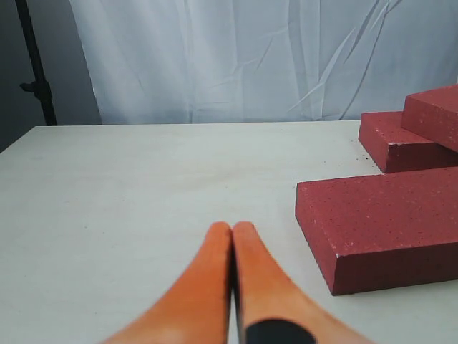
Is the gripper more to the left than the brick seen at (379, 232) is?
Yes
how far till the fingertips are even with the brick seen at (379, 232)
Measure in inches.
That'd be 7.2 in.
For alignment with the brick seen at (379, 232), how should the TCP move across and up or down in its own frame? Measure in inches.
Move 5.5 in to the right and 4.3 in down.
